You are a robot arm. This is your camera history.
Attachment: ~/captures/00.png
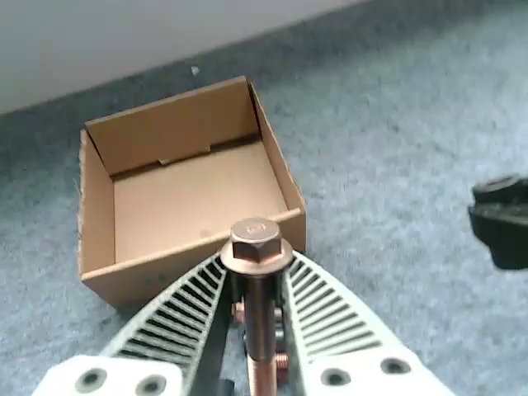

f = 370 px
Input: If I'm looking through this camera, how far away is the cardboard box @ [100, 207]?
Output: around 302 mm
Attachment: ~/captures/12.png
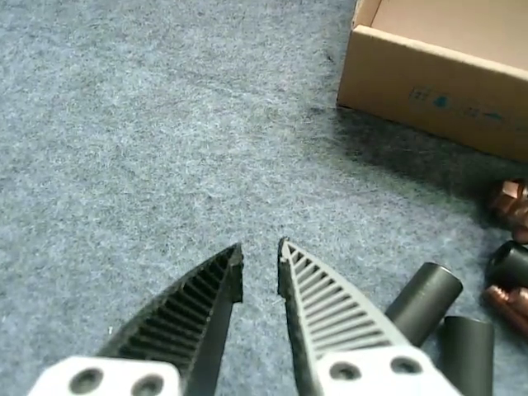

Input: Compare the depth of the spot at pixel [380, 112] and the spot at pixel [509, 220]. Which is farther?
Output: the spot at pixel [380, 112]
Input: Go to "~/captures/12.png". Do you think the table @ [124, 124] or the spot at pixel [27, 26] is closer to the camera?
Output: the table @ [124, 124]
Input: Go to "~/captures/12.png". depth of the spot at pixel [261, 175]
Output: around 186 mm
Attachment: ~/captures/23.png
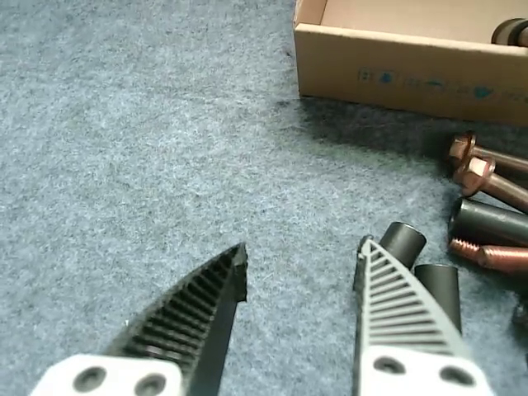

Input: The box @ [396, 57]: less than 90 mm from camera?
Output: no
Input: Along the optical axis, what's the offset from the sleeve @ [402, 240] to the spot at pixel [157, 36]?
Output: around 85 mm
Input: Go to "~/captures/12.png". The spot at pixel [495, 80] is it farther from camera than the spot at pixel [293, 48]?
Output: no
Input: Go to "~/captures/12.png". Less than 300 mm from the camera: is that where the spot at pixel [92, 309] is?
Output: yes
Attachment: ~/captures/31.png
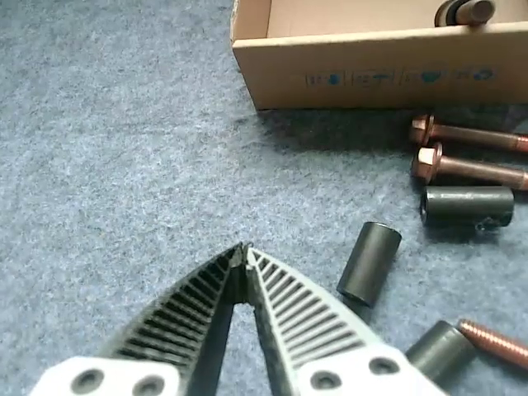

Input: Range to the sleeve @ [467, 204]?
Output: around 158 mm
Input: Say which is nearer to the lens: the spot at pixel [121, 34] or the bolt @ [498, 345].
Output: the bolt @ [498, 345]
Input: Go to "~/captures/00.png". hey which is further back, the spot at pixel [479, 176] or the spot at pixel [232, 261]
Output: the spot at pixel [479, 176]
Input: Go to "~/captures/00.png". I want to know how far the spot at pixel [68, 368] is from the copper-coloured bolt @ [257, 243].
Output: around 56 mm
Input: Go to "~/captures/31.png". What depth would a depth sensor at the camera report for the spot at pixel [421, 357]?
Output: around 142 mm
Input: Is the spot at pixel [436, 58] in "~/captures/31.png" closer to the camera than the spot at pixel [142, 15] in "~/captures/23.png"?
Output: yes
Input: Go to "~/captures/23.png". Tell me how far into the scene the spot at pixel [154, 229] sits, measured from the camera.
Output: around 202 mm
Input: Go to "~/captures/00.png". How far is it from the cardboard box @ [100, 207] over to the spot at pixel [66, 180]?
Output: around 88 mm
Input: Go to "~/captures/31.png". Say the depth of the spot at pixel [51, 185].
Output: around 229 mm
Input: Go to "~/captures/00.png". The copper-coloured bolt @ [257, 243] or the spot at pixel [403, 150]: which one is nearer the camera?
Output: the copper-coloured bolt @ [257, 243]
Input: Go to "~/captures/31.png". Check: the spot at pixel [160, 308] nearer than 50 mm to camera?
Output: no
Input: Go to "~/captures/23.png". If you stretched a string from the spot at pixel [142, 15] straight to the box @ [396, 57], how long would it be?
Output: around 182 mm
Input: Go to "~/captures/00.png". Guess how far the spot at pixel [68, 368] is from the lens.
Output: around 74 mm
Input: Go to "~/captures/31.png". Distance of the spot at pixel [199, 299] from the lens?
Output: around 98 mm
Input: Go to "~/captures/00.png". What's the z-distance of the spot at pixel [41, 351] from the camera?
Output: around 266 mm
